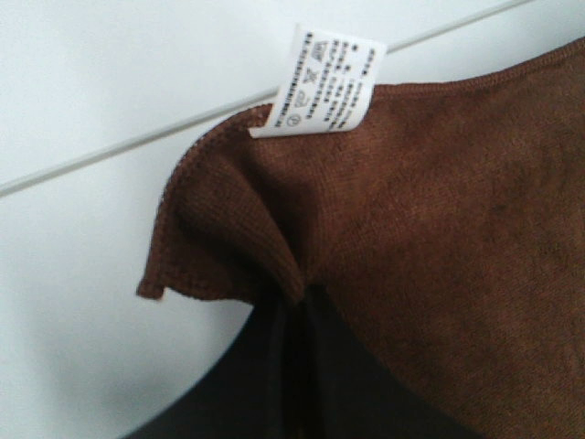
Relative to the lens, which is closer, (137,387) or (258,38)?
(137,387)

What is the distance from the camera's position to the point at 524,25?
0.818ft

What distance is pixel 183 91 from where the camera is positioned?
0.212m

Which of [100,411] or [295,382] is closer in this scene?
[295,382]

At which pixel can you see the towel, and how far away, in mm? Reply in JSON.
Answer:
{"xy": [430, 228], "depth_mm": 188}

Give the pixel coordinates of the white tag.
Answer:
[322,81]

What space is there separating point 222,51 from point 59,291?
130 mm

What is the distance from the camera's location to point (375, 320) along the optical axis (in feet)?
0.579

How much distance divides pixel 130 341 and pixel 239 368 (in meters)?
0.116

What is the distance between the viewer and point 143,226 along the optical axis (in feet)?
0.631

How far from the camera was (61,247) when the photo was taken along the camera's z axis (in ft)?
0.612

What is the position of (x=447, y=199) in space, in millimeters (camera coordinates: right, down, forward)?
(67, 0, 192)

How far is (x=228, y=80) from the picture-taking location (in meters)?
0.217

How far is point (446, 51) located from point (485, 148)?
0.216ft

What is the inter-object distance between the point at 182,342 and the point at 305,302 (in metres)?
0.094

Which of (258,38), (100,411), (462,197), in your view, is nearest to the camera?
(100,411)

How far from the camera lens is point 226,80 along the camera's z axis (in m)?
0.217

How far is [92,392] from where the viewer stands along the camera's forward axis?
17.1 centimetres

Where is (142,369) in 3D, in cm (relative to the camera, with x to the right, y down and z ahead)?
(-5.7, 6.6, 17.5)
